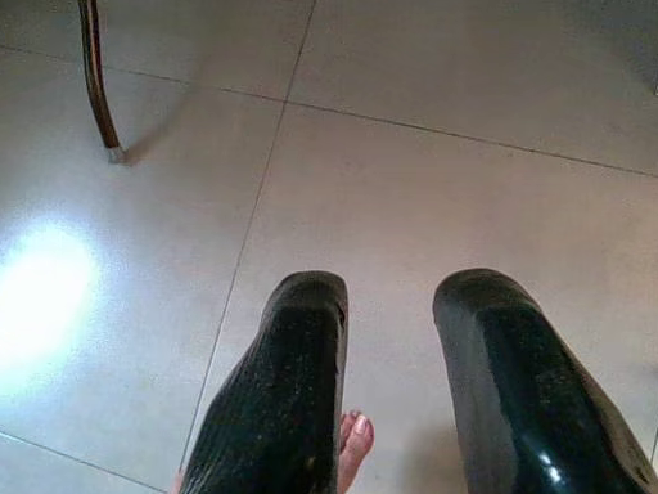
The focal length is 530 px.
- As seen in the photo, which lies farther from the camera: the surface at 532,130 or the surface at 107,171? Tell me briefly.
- It would be the surface at 107,171.
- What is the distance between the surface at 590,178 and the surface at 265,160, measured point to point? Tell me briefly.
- Straight line: 428 mm.
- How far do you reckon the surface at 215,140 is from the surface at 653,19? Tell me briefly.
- Around 602 mm, point to point.
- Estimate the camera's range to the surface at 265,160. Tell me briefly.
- Maybe 732 mm.
